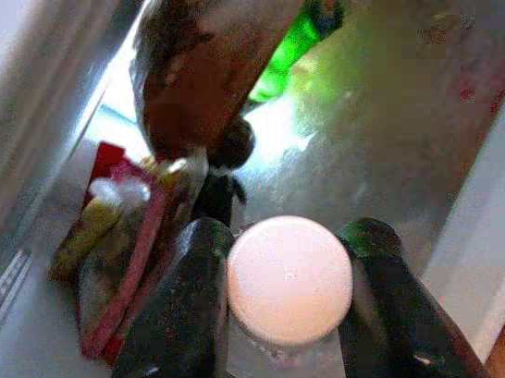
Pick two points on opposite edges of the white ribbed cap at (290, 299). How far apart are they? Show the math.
Physical size ≈ 2.8 cm
Edge pixels: (290, 216), (290, 345)
Size in the image = 345 - 216 = 129 px
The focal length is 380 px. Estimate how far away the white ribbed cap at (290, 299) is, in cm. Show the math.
Depth = focal length · physical size / size in the image = 380 · 2.8 / 129 = 8.2 cm
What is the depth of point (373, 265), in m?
0.077
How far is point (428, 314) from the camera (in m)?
0.065
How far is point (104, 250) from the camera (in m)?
0.399
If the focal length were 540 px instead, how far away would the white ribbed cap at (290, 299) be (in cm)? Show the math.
Depth = focal length · physical size / size in the image = 540 · 2.8 / 129 = 11.7 cm
